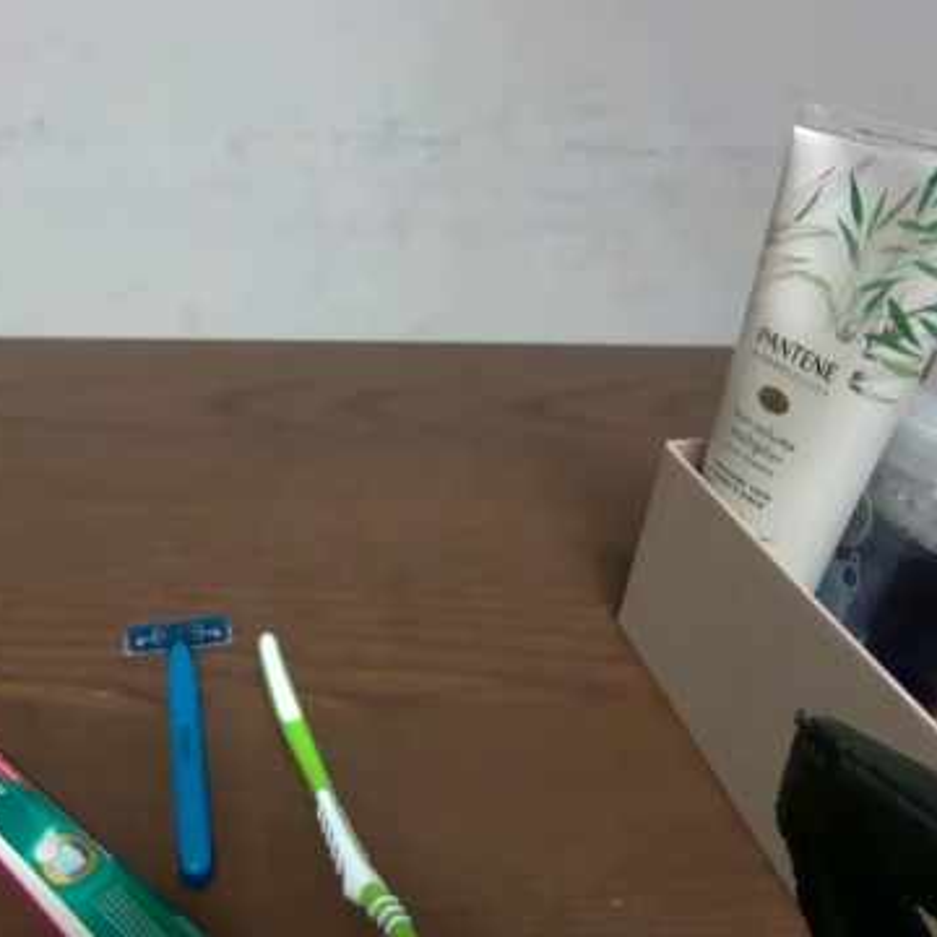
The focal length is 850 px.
- Verify: width of the tube seen at (896, 193) > 3.2 centimeters?
A) Yes
B) No
- A
- What's the overall length of the tube seen at (896, 193)?
A) 12.4 centimeters
B) 6.2 centimeters
C) 1.6 centimeters
D) 3.1 centimeters
- A
